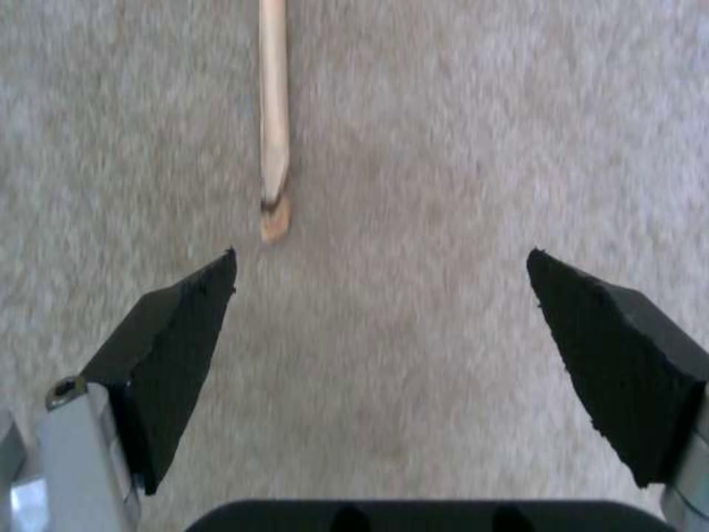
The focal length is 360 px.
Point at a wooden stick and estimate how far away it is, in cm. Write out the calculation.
Position in the image: (274, 111)
Opposite edges: (260, 121), (288, 120)
Apparent span = sqrt((288 - 260)^2 + (121 - 120)^2) = 28 px
True span: about 1.7 cm
Depth = focal length * true span / apparent span = 360 * 1.7 / 28 = 21.9 cm
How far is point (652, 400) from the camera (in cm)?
7.4
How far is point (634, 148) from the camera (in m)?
0.233
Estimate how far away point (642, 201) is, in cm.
23.5
